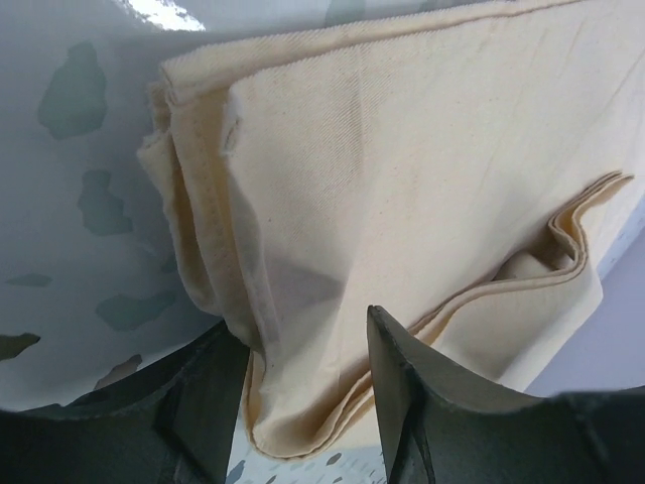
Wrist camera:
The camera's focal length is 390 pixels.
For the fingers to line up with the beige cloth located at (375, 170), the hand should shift 2.5 centimetres right.
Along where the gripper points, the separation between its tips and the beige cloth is 3.3 centimetres.
